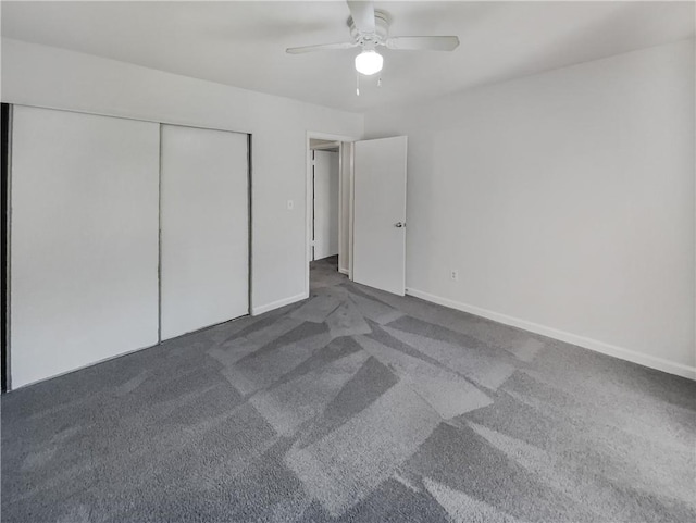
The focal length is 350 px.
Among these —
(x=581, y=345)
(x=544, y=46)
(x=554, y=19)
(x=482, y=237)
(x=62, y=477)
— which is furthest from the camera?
(x=482, y=237)

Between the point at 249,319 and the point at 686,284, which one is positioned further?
the point at 249,319

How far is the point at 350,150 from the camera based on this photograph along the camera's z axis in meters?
4.84

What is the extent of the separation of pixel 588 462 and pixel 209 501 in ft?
5.91

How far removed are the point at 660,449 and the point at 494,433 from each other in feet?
2.72

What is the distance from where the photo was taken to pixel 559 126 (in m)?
2.97

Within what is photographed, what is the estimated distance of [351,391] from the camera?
2.33m

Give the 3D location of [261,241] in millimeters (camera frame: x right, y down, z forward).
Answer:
(-932, -211, 3773)

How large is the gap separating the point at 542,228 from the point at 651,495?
2146mm

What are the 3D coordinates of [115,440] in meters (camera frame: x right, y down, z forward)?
(-1.24, 0.96, 1.87)

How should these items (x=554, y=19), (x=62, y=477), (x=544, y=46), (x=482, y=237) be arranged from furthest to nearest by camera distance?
(x=482, y=237), (x=544, y=46), (x=554, y=19), (x=62, y=477)

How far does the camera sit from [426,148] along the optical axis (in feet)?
13.3

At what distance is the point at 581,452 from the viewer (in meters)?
1.80

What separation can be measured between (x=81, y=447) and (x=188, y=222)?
1889 millimetres

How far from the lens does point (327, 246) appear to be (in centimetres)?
675

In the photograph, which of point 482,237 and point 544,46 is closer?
point 544,46

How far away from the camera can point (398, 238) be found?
438cm

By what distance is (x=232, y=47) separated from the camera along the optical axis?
247cm

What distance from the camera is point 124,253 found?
2781mm

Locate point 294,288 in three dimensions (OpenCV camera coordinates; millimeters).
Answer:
(-646, 326, 4199)

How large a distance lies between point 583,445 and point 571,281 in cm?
159

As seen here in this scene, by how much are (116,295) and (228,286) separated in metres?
1.00

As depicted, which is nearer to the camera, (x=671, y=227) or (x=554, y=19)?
(x=554, y=19)
